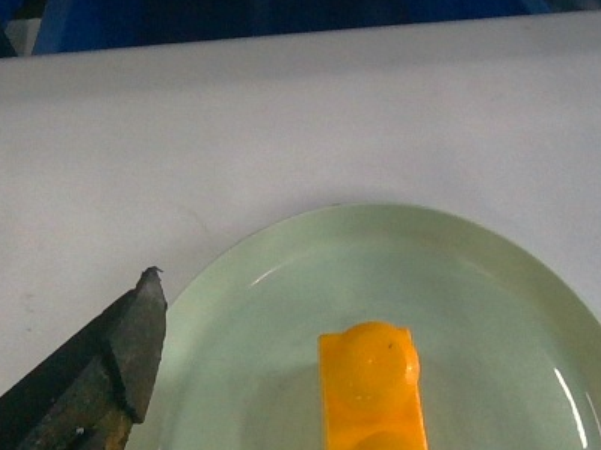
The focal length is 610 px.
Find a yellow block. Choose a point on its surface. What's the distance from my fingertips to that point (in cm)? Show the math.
Where the fingertips would meet: pixel (412, 313), depth ≈ 10.0 cm
Yellow block: pixel (378, 423), depth ≈ 16.9 cm
Ahead = object depth - fingertip depth = 16.9 - 10.0 = 6.9 cm
Right of the fingertips ≈ -0.3 cm
Down from the fingertips ≈ 4.6 cm
Total distance = sqrt(ahead^2 + right^2 + down^2) = sqrt(6.9^2 + (-0.3)^2 + 4.6^2) = 8.3 cm
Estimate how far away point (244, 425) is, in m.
0.215
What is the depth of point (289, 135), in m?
0.294
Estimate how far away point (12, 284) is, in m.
0.243
